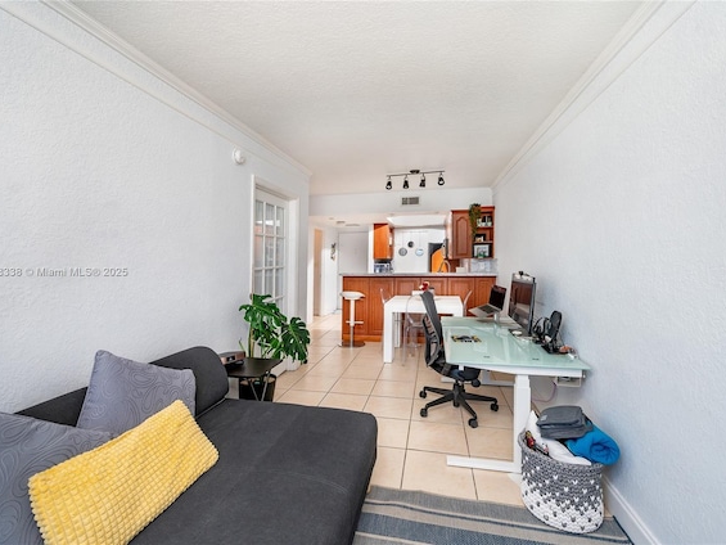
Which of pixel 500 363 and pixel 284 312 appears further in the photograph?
pixel 284 312

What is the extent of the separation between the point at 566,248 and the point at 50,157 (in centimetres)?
304

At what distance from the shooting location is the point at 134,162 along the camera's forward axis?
1872 millimetres

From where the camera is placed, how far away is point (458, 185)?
17.0 feet

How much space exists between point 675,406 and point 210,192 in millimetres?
3021

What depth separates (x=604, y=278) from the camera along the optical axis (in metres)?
1.70

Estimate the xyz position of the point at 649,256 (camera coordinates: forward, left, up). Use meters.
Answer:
(1.35, -1.30, 0.07)

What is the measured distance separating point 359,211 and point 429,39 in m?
4.13

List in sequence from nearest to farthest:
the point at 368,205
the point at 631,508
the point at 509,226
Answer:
the point at 631,508 → the point at 509,226 → the point at 368,205

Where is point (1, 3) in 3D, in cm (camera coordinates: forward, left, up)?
(131, 145, 109)

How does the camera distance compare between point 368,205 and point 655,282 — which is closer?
point 655,282

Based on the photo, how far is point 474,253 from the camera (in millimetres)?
5357

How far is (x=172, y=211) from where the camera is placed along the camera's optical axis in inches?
83.9

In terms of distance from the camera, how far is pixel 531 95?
7.37 feet

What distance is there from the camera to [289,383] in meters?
3.46

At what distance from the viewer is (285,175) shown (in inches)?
147

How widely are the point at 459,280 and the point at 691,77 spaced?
13.3 ft

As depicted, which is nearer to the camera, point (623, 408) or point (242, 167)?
point (623, 408)

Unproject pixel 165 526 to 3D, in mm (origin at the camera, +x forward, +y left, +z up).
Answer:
(1059, 656, -845)

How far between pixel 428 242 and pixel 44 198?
278 inches

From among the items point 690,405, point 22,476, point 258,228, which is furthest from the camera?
point 258,228

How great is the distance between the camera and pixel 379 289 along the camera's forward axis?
209 inches

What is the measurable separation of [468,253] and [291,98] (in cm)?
397
